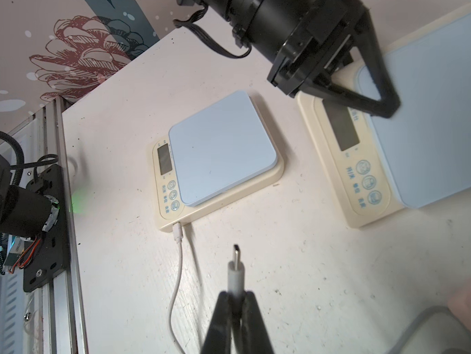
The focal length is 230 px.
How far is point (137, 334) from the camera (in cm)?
25.8
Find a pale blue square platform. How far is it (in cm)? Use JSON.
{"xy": [222, 147], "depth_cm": 28.6}
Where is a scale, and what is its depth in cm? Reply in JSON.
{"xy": [470, 127], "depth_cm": 18.0}
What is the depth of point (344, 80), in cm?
19.3
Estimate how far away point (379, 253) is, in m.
0.217
